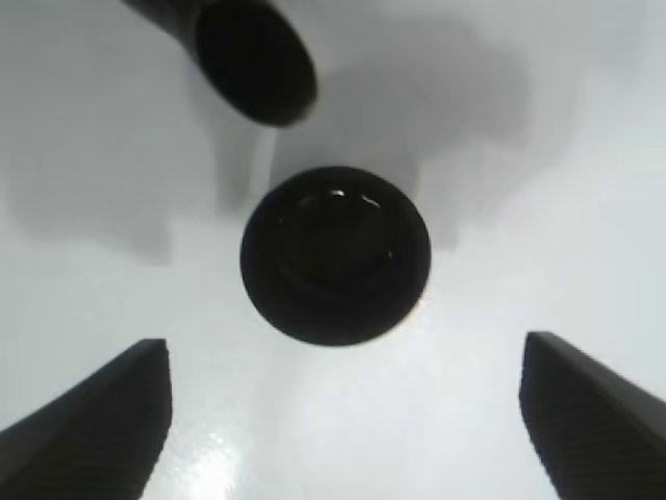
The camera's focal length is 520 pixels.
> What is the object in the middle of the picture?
It is a round, glossy black object that looks like a small bowl or dish.
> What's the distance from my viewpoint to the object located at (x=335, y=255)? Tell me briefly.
Looks like 16.6 cm.
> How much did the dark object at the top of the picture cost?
I can't tell its price from the photo.
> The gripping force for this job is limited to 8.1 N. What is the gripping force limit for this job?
8.1 N
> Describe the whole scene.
A round black object that looks like a shallow dish sits on a pale, shiny surface. Above it and to the left is a dark, tube-like object with a rounded end, and soft shadows fall across the surface. Two dark gripper fingers reach in from the bottom corners.
